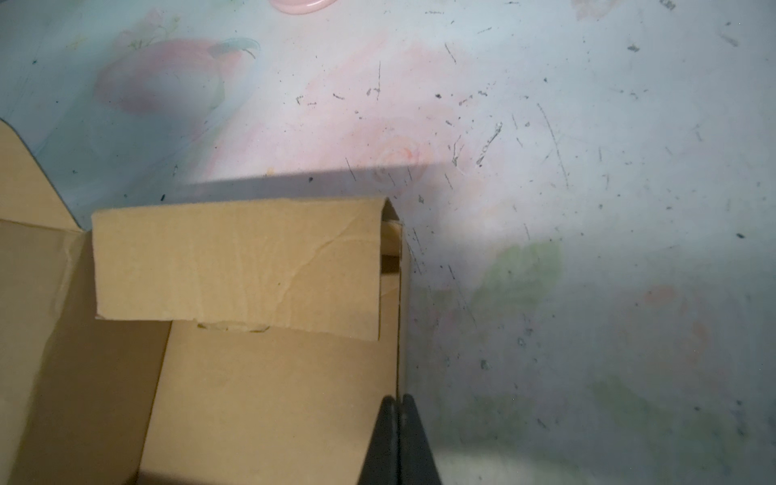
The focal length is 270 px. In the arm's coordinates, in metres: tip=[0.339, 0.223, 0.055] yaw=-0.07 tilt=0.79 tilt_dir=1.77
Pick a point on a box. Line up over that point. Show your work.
Box: at (214, 367)
Going straight down, the gripper lands at: (415, 389)
Gap right in the picture ~ -0.114 m
Gap up in the picture ~ 0.009 m
Picture right, in the arm's axes = (cos(yaw), sin(yaw)) = (cos(-0.07), sin(-0.07)) = (0.998, -0.070)
Picture up, in the arm's axes = (-sin(yaw), cos(yaw)) = (0.070, 0.998)
Move = gap right * picture right + gap up * picture up = -0.114 * (0.998, -0.070) + 0.009 * (0.070, 0.998) = (-0.113, 0.017) m
Goal = tip + move = (0.339, 0.223) + (-0.113, 0.017) = (0.226, 0.240) m
Length of the move = sqrt((-0.113)**2 + 0.017**2) = 0.114 m
Lined up to begin with (within 0.02 m)? 0.114 >= 0.02, so no
